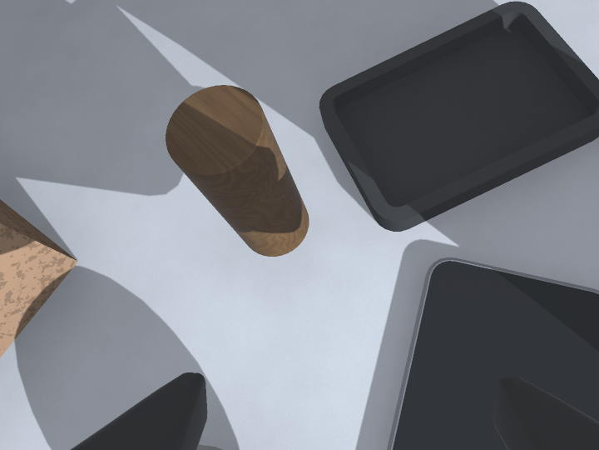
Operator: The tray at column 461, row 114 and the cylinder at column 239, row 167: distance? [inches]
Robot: 5.0 in
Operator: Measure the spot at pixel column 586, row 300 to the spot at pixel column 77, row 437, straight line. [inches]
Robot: 8.3 in
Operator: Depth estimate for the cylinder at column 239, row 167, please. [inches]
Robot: 5.8 in
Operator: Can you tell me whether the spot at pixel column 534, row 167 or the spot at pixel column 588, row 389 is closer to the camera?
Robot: the spot at pixel column 588, row 389
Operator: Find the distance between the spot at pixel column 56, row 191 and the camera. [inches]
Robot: 10.2 in
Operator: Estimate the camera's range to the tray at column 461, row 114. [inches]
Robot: 9.0 in
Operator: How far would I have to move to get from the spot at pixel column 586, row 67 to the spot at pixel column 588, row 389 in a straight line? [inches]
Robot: 5.3 in
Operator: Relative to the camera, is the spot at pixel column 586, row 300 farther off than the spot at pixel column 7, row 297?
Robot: no
